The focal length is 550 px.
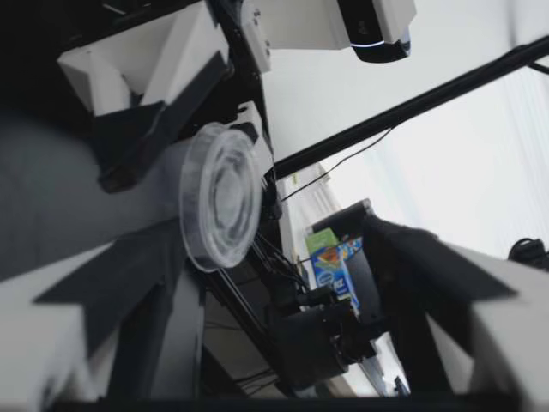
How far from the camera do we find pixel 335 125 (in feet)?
2.43

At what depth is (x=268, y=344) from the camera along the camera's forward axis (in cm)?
64.9

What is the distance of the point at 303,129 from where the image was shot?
74.5cm

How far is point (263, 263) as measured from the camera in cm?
73.5

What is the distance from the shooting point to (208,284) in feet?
2.03

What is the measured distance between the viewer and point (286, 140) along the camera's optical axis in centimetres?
75.3

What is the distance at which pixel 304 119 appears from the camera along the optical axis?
0.74m

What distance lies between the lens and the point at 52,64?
45.0 cm

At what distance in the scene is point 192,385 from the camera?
49.6 cm

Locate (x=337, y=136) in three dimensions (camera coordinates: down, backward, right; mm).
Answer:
(-88, -728, 61)
